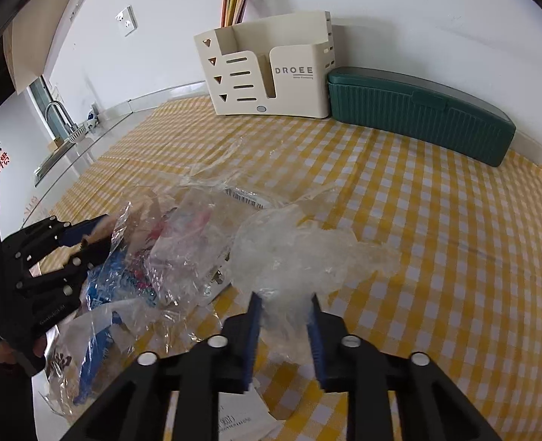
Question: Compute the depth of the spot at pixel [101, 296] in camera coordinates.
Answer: roughly 14.7 centimeters

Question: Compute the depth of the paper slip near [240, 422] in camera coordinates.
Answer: roughly 8.5 centimeters

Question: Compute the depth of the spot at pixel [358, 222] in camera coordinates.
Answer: roughly 18.2 centimeters

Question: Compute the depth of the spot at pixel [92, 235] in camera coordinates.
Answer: roughly 15.7 centimeters

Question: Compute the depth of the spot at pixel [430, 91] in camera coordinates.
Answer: roughly 19.6 centimeters

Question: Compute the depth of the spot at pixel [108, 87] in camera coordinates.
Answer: roughly 67.3 centimeters

